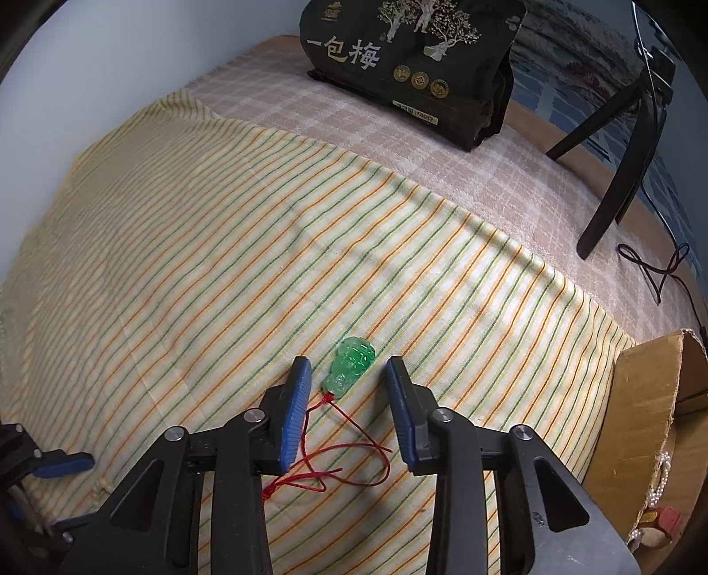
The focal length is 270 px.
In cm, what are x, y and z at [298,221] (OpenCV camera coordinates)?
(-3.0, -4.2, 15.3)

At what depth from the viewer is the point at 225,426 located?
69mm

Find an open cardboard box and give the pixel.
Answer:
(646, 398)

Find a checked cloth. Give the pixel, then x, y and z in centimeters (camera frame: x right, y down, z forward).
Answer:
(376, 146), at (2.1, -11.1, 18.4)

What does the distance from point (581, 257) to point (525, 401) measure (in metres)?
0.130

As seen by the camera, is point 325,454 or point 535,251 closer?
point 325,454

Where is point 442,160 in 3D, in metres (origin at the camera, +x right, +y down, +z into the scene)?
(0.072, -0.102, 0.181)

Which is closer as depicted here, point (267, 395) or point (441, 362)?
point (267, 395)

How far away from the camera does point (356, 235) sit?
0.488 feet

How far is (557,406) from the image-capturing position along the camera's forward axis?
10.7 centimetres

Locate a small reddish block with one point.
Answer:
(668,518)

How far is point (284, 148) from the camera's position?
7.19 inches

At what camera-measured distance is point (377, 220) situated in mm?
153

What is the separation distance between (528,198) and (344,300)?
6.53 inches

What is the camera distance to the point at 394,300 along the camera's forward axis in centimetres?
13.3

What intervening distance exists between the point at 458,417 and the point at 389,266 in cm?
8.5

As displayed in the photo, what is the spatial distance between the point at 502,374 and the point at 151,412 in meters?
0.186

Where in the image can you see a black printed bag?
(412, 58)

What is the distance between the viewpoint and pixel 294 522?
0.090 metres

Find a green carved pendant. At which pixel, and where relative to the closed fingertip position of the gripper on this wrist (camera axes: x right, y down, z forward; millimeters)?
(352, 367), offset (0, -3, -9)

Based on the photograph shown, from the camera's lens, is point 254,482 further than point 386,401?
No

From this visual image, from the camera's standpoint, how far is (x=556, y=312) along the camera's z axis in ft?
0.418
